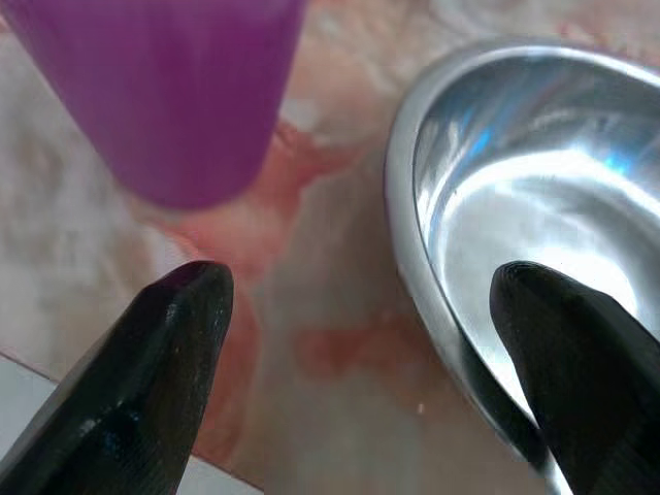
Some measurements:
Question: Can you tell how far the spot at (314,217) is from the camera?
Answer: 15.6 cm, roughly.

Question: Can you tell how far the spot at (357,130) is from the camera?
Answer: 18.2 cm, roughly.

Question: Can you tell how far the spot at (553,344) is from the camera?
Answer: 7.7 cm, roughly.

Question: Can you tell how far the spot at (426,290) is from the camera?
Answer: 9.8 cm, roughly.

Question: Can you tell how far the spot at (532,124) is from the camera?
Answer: 16.2 cm, roughly.

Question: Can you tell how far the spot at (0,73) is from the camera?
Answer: 16.1 cm, roughly.

